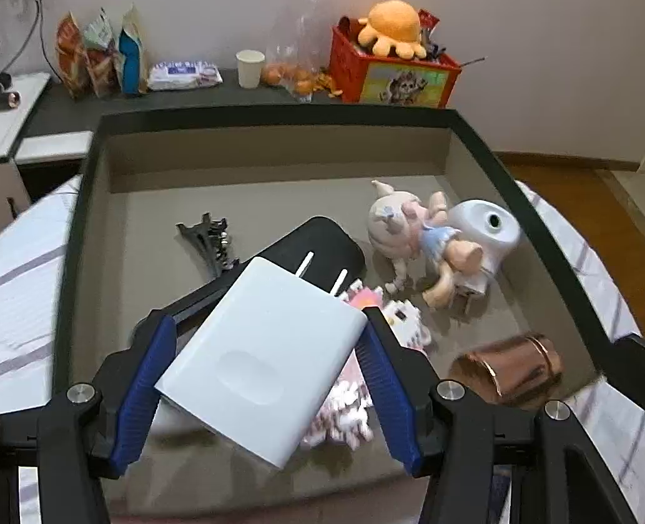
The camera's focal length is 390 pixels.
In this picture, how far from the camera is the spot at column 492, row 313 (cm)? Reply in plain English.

Roughly 24.5 cm.

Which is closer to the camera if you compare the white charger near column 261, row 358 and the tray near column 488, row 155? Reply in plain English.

The white charger, I think.

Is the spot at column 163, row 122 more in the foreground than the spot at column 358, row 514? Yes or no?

No

